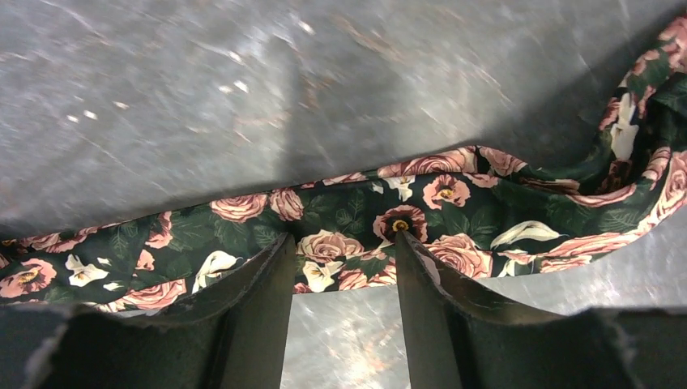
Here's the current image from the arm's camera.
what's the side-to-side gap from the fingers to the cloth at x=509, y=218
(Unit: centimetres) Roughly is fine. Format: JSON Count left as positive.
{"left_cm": -6}

